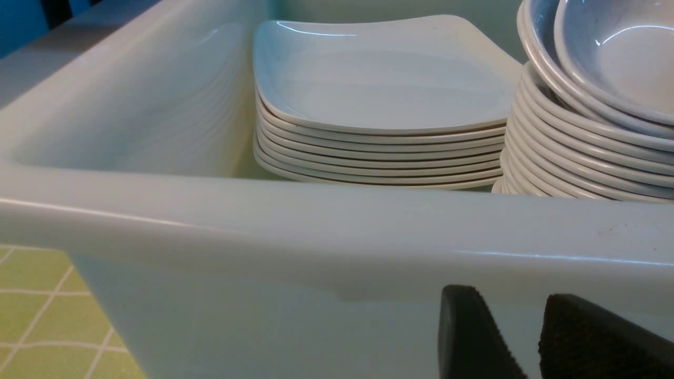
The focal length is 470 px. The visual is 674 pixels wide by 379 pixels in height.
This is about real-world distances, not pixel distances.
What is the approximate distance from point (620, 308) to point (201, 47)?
297mm

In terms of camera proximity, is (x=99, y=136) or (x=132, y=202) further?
(x=99, y=136)

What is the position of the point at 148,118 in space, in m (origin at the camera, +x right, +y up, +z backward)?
(-0.099, 0.040, -0.248)

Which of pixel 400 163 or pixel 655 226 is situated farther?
pixel 400 163

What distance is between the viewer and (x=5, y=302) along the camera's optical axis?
0.911ft

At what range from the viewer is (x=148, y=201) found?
127 millimetres

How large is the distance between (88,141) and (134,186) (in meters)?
0.079

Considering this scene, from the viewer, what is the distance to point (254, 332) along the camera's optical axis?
0.590 ft

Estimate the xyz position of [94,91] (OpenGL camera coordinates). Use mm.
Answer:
(-105, 45, -205)

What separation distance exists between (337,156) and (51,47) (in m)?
0.466

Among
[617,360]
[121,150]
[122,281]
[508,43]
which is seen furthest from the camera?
[508,43]

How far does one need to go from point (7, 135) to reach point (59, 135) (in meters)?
0.019

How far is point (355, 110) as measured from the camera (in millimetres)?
357

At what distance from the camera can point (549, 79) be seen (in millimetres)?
242

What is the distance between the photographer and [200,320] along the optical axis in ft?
0.599

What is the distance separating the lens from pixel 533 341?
0.142 m

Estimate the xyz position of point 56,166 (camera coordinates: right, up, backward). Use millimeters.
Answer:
(-104, 11, -175)

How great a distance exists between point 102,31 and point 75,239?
2.031ft

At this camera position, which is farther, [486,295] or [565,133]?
[565,133]

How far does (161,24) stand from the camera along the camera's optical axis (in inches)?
10.99

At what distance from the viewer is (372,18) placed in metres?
0.550

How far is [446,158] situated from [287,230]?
232mm

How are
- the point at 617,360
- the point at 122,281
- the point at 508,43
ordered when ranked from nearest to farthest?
the point at 617,360 < the point at 122,281 < the point at 508,43
